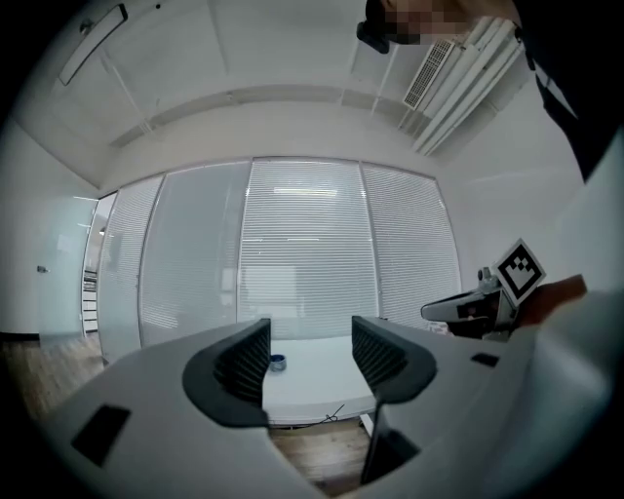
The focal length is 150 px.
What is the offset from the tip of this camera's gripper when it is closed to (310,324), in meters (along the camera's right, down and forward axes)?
(-0.023, 0.457, 0.820)

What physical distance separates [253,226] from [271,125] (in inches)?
47.75

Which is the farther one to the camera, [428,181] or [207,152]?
[428,181]

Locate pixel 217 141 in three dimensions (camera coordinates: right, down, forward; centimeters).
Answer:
(-99.4, -112.5, 118.1)

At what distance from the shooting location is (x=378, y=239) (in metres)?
1.123

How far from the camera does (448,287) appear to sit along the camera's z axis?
3.597 feet

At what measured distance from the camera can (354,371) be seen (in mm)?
494

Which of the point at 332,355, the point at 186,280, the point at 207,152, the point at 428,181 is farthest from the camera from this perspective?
the point at 428,181

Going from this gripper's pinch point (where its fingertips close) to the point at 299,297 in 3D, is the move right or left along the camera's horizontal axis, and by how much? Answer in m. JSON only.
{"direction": "left", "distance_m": 0.095}

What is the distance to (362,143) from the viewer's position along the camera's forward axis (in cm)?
136.1

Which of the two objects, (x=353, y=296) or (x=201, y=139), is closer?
(x=353, y=296)

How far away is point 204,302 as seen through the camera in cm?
86.7

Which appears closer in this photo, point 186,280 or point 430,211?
point 186,280

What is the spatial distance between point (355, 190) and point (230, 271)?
1.205 meters

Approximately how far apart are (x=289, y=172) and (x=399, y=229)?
1.085 metres

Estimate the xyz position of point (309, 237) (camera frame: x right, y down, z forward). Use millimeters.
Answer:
(-23, -85, 1078)

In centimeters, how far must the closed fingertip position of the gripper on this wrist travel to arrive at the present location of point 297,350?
81.9

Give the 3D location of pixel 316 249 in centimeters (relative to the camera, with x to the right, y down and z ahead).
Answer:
(2.7, 0.9, 106.0)

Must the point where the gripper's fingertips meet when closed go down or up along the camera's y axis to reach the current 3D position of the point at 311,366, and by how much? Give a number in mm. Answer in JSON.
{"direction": "down", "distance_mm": 480}

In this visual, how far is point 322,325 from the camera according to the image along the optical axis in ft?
3.070

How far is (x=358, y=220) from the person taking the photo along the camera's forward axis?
115.3 cm

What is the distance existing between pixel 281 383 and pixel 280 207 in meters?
1.087

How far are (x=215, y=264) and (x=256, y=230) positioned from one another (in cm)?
39.2

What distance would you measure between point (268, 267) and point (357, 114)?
7.289 feet

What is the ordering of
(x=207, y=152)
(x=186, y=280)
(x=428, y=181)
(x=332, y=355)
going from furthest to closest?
(x=428, y=181) > (x=207, y=152) > (x=186, y=280) > (x=332, y=355)

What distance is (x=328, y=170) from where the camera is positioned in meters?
1.253

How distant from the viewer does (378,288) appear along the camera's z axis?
1023 mm
